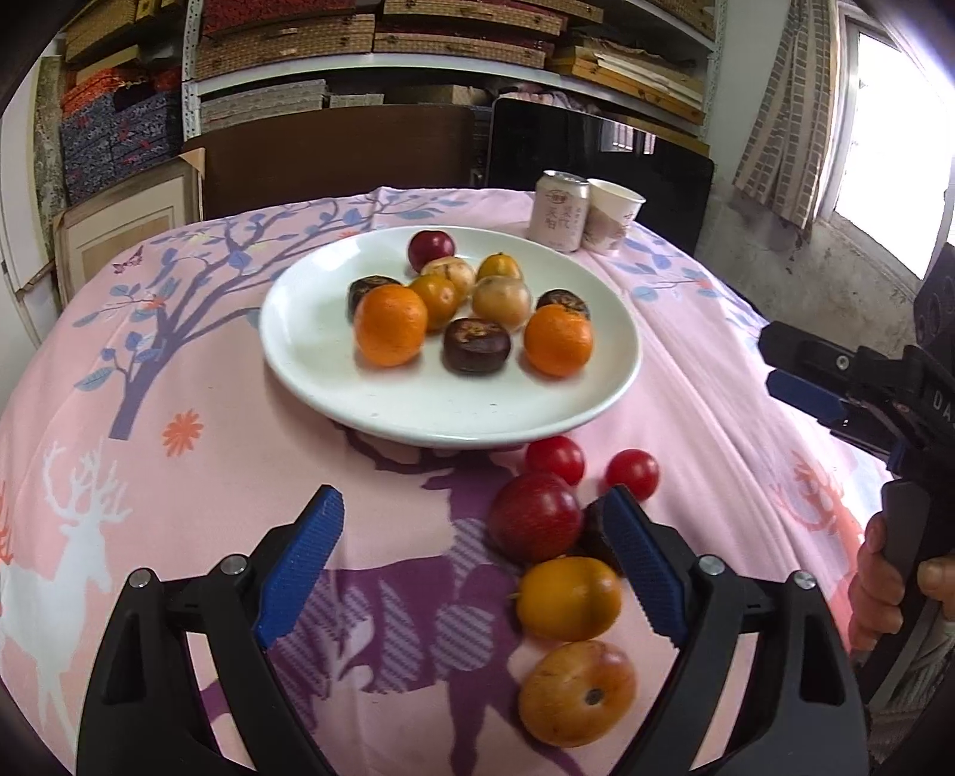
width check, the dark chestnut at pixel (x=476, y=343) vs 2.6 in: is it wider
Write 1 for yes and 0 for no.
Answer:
0
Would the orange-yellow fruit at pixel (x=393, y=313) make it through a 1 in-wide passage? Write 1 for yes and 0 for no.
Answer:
0
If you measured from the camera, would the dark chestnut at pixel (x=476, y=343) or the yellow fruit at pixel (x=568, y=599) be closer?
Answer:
The yellow fruit
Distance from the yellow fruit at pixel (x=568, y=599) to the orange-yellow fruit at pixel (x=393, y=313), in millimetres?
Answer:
159 mm
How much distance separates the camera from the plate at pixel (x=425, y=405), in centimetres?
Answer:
19.9 cm
